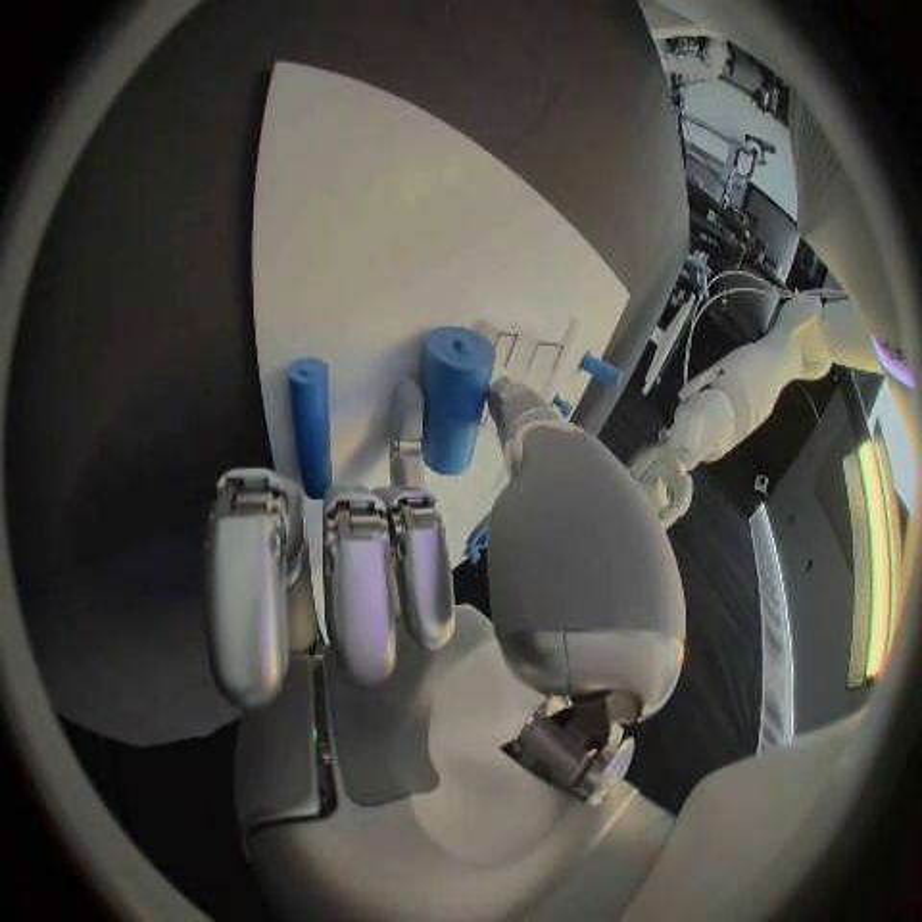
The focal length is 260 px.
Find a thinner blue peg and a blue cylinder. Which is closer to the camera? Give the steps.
Thinner blue peg: pixel (308, 429), depth ≈ 8.5 cm
Blue cylinder: pixel (456, 398), depth ≈ 12.0 cm
Depths: 8.5 < 12.0
Closer to the camera: thinner blue peg
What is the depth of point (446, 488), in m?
0.223
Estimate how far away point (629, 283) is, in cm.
26.5
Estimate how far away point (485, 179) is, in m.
0.089
